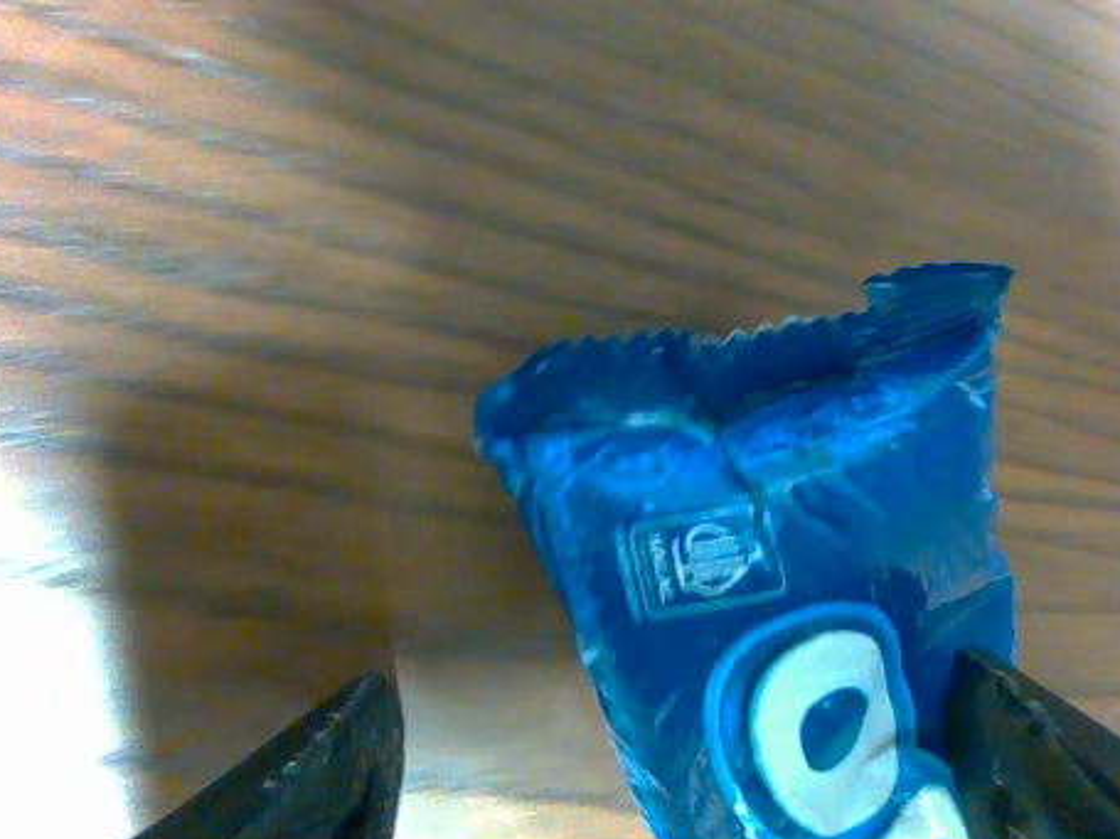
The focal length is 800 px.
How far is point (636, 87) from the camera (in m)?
0.10
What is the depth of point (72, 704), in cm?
8.5
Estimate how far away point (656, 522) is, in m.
0.08
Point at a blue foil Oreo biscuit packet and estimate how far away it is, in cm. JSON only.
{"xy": [744, 476], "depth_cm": 8.0}
